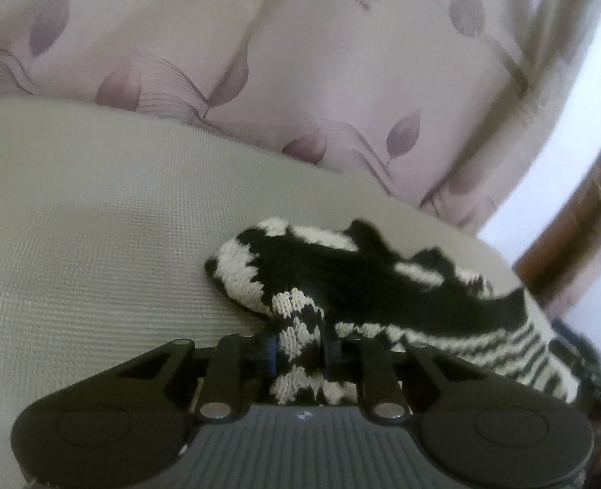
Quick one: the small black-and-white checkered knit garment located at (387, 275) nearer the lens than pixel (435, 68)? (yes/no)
yes

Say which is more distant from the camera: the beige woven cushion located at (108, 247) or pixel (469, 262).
pixel (469, 262)

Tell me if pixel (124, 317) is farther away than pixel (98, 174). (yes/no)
no

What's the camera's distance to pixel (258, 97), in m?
0.312

